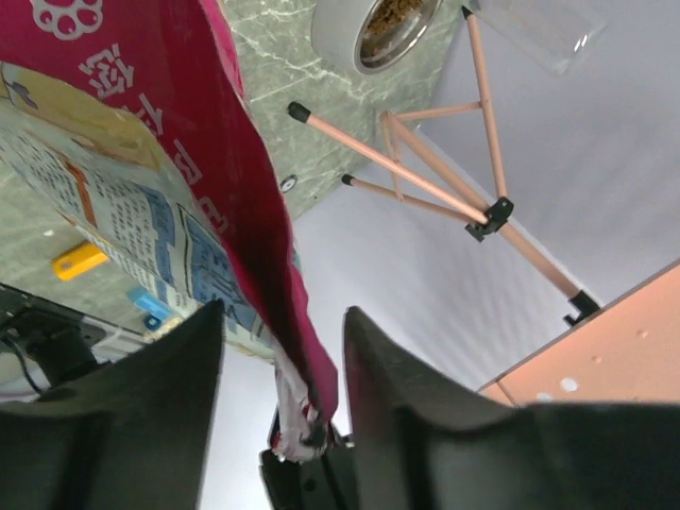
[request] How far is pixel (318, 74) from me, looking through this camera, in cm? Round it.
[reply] 57 cm.
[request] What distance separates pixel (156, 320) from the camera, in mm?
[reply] 767 mm.
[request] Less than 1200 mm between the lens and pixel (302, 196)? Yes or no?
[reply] Yes.
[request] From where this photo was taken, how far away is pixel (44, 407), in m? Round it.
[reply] 0.06 m.
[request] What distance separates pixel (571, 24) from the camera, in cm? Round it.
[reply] 45 cm.
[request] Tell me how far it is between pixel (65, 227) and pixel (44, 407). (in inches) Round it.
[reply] 18 in.
